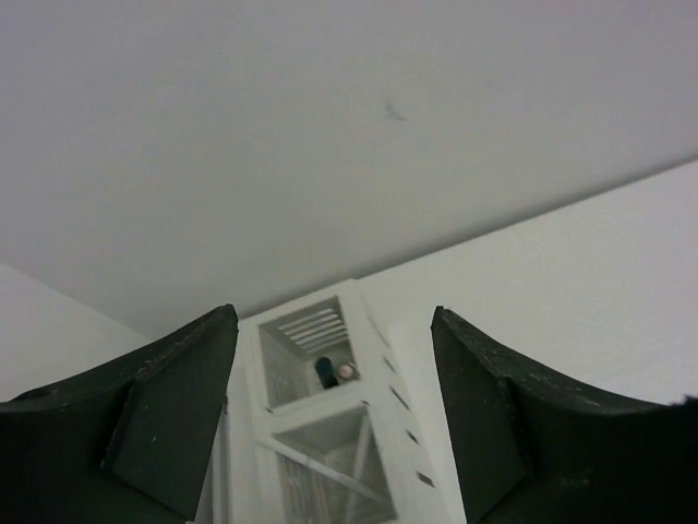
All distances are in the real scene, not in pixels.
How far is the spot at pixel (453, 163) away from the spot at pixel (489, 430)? Roughly 34.0 cm.
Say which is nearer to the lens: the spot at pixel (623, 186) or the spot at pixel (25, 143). Should be the spot at pixel (25, 143).
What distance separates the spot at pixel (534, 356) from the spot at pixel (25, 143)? It's about 45.6 cm.
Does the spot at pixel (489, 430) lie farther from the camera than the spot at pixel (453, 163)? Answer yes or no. no
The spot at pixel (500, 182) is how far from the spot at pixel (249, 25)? It's about 27.7 cm.
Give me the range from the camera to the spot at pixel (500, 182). Close to 43.0 cm.
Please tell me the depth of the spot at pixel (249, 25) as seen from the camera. About 27.1 cm from the camera.
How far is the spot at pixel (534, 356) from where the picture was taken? Depth: 40.3 cm.
